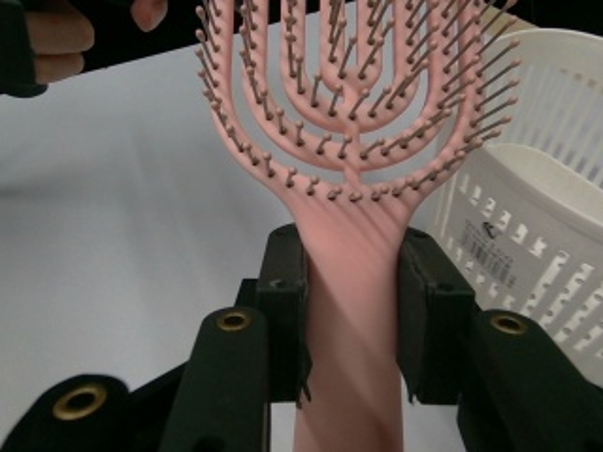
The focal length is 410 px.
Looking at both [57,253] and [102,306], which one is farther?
[57,253]

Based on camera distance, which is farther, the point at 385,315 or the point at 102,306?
the point at 102,306

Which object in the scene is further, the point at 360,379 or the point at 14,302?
the point at 14,302

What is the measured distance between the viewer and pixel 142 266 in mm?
260

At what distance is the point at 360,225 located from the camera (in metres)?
0.072

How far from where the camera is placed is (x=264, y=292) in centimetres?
6.3

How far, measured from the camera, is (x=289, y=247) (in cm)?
7.8

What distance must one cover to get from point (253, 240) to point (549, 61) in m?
0.199

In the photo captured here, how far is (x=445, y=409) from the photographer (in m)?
0.189

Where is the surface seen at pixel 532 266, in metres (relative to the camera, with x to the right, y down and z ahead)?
(0.088, 0.015, 0.154)

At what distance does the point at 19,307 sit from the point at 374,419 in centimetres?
24.9

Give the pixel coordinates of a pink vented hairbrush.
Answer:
(351, 132)

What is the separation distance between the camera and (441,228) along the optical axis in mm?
206

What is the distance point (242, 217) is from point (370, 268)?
0.215 metres

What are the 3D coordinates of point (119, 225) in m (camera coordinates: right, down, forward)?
(-0.126, -0.001, 0.286)

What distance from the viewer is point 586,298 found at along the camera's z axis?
0.485 feet

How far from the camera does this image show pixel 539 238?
0.144 meters

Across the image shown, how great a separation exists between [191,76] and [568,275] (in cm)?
38.3

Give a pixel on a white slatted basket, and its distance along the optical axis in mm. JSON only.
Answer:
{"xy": [586, 234], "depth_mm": 130}
